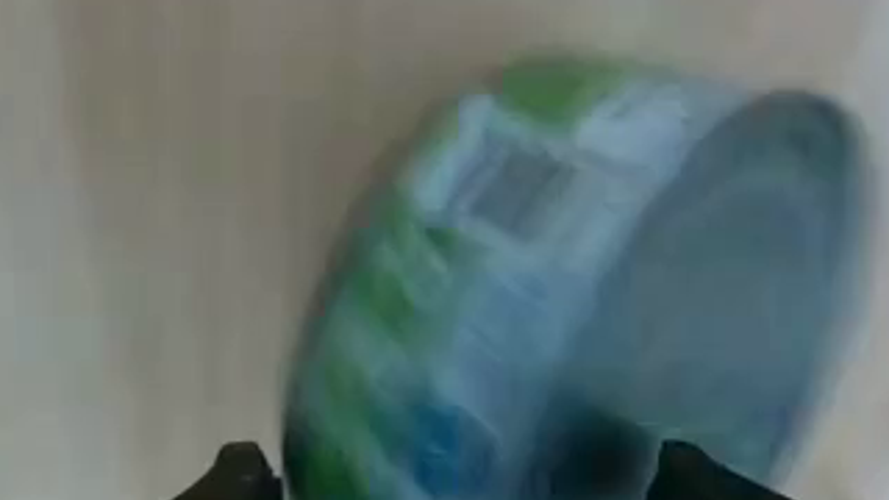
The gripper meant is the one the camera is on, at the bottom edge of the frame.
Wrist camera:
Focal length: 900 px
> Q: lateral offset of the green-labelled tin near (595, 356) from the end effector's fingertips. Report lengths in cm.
1.5 centimetres to the right
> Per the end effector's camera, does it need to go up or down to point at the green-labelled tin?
up
